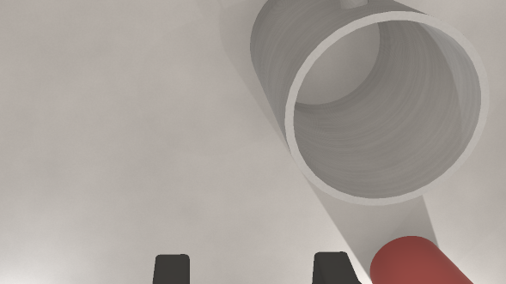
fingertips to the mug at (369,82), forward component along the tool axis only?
about 185 millimetres
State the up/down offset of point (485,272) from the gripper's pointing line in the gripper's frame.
down 155 millimetres
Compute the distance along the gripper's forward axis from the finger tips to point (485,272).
about 198 millimetres
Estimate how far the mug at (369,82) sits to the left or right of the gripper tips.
right 81 millimetres
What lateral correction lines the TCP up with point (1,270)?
left 134 millimetres
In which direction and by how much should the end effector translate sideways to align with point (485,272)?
right 175 millimetres
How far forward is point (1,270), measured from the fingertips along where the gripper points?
about 191 millimetres
